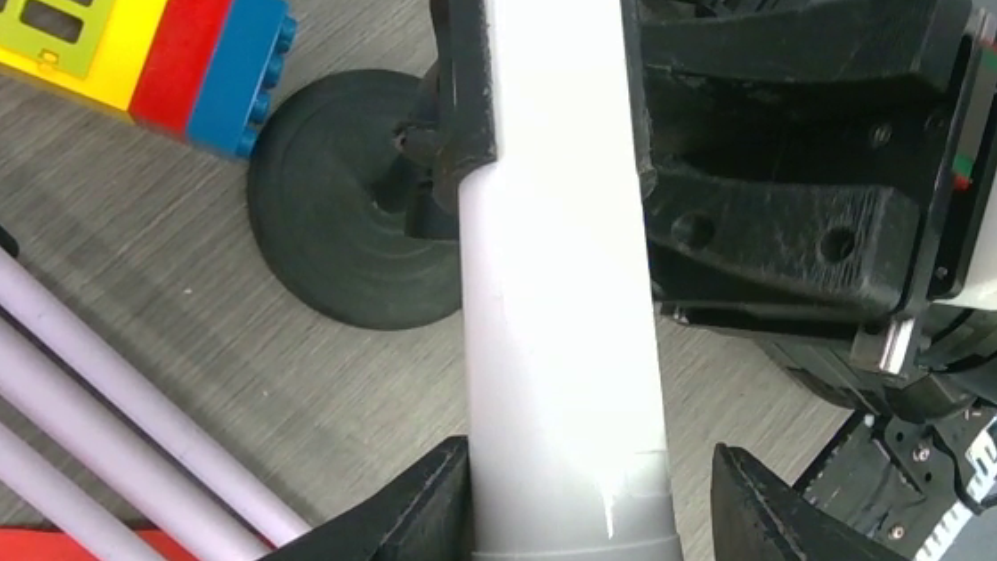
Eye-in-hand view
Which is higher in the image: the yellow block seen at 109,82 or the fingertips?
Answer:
the yellow block seen at 109,82
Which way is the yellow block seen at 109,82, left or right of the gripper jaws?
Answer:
left
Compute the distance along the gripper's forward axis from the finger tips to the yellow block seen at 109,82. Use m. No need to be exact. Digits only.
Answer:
0.17
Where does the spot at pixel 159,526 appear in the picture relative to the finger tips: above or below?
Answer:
below
